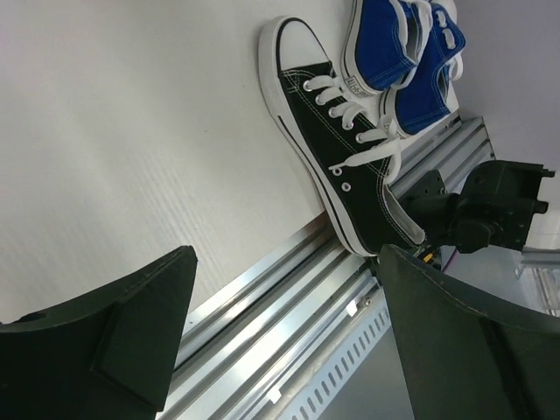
Would the blue sneaker @ (389, 30) be in the half of this photo touching the neighbouring image if the neighbour went on the right?
[1] no
[2] yes
Answer: [2] yes
Which direction in the picture, left or right, would the black sneaker @ (351, 157) travel if it were pushed directly away from the gripper?
[1] right
[2] left
Answer: [1] right
In OpenGL-style texture coordinates with v = 0 at the bottom of the image, which has the smaller v, the black sneaker @ (351, 157) or the blue sneaker @ (389, 30)?
[1] the blue sneaker
[2] the black sneaker
Answer: [2] the black sneaker
